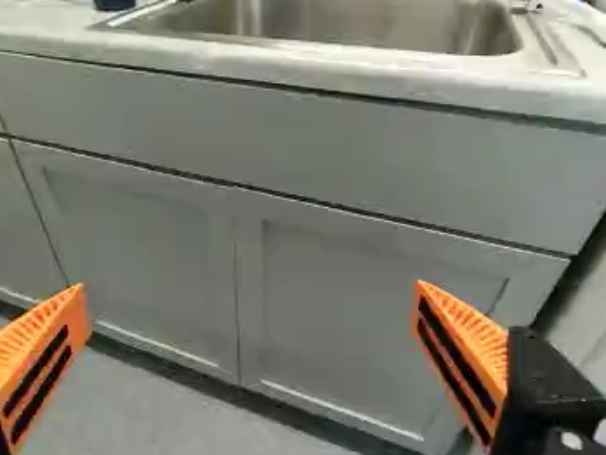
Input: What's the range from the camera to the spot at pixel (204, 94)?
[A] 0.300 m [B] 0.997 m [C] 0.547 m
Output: [C]
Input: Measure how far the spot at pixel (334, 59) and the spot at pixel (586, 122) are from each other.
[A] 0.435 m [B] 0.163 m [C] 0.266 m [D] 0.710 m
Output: [C]
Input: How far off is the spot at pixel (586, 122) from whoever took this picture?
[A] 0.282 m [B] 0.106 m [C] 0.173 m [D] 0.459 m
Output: [D]
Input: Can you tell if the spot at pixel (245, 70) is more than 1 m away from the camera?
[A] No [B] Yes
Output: [A]
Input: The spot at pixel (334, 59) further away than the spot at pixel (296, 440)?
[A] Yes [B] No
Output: [B]
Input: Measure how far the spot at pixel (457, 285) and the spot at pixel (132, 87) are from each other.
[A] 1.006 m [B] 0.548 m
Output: [B]
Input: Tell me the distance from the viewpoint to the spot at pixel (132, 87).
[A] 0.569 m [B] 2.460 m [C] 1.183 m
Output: [A]
